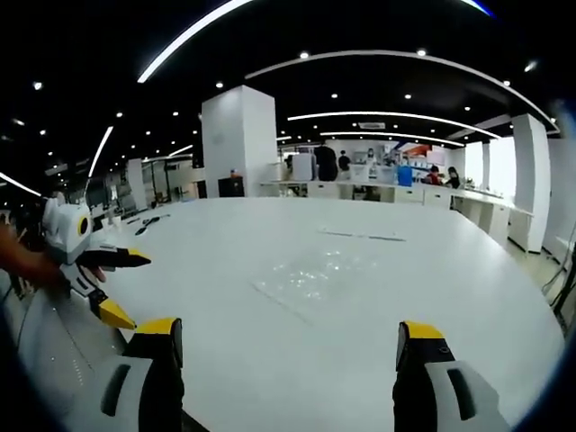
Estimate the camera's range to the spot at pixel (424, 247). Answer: 43.9 centimeters
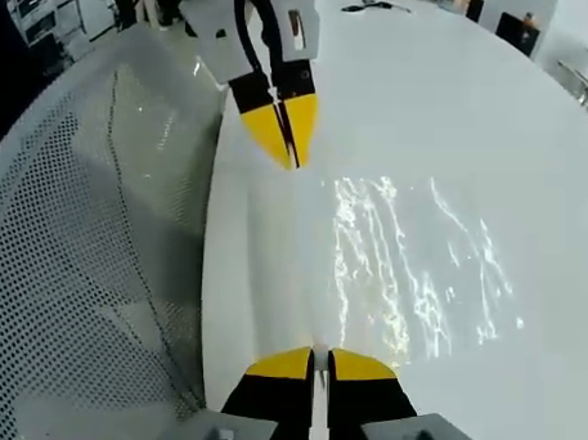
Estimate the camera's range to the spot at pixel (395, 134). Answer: 28.4 centimeters
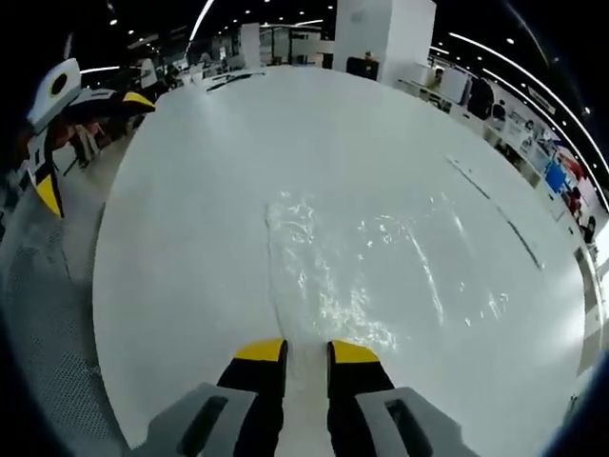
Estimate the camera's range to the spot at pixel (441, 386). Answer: 9.7 centimeters
